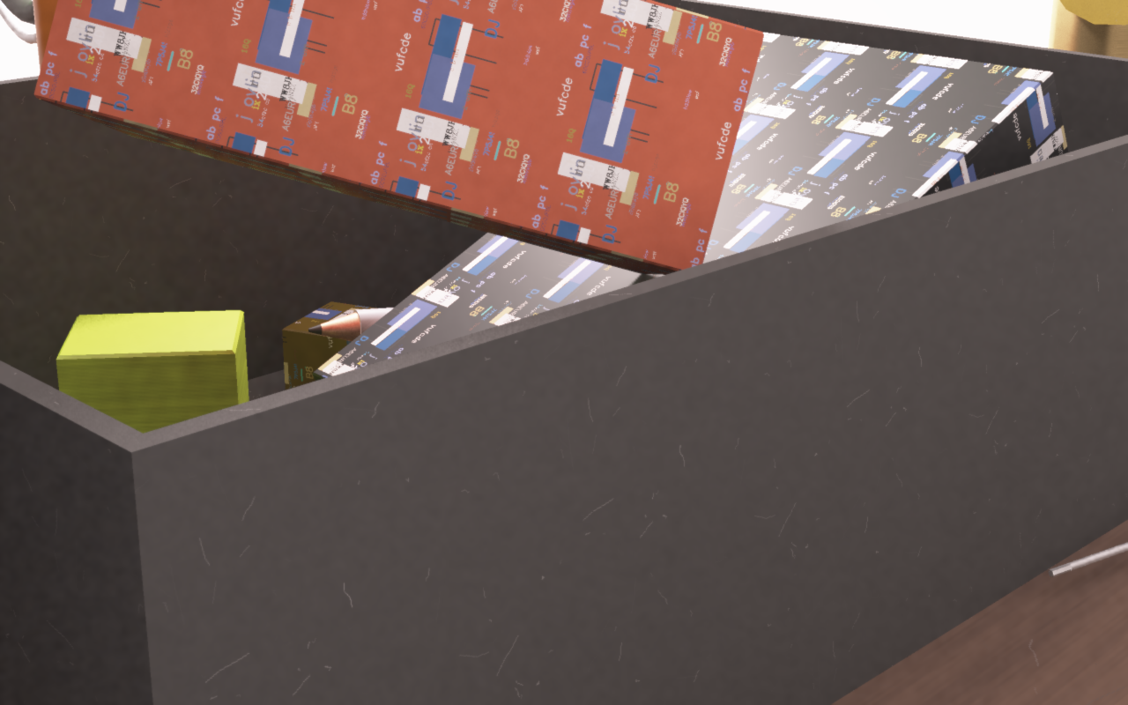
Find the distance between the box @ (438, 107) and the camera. 52.6cm.
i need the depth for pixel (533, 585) 44.5cm.
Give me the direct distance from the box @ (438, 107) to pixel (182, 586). 21.3cm.
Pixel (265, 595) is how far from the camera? 37.9cm.
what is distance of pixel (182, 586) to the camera 36.1cm.
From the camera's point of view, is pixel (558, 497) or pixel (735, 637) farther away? Pixel (735, 637).
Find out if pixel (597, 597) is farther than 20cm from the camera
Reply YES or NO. YES.
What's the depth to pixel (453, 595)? 42.3cm.
